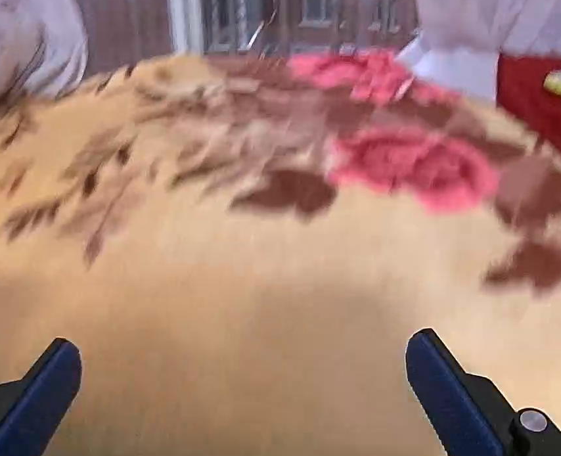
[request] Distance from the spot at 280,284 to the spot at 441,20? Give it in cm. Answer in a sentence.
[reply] The 3D distance between the spot at 441,20 and the spot at 280,284 comes to 57.0 centimetres.
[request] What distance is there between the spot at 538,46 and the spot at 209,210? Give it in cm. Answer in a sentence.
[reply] From the spot at 538,46 to the spot at 209,210 it is 68.0 centimetres.
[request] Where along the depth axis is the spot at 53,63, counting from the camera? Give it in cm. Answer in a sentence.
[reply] In this image, the depth of the spot at 53,63 is roughly 66.0 centimetres.
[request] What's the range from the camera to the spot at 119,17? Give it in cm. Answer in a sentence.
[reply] Looking through the camera, the spot at 119,17 is about 73.6 centimetres away.
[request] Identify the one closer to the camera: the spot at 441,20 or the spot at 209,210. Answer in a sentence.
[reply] In the depth comparison of the spot at 441,20 and the spot at 209,210, the closer one is the spot at 209,210.
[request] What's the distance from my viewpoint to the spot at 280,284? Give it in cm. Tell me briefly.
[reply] The spot at 280,284 is at a depth of 26.7 centimetres.
